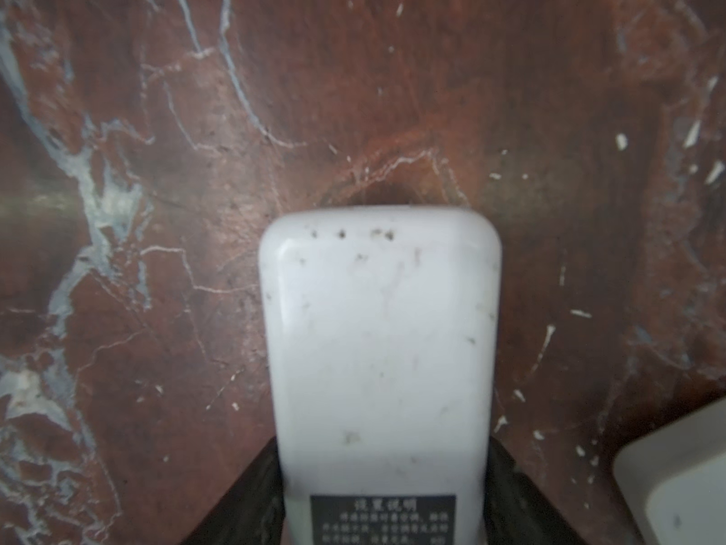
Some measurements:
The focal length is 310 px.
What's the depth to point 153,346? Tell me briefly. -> The depth of point 153,346 is 9.4 cm.
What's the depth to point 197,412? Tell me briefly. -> The depth of point 197,412 is 9.8 cm.
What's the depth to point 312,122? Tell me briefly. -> The depth of point 312,122 is 7.8 cm.
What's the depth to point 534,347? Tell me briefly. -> The depth of point 534,347 is 8.6 cm.
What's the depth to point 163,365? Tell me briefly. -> The depth of point 163,365 is 9.5 cm.
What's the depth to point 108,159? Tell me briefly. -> The depth of point 108,159 is 8.4 cm.
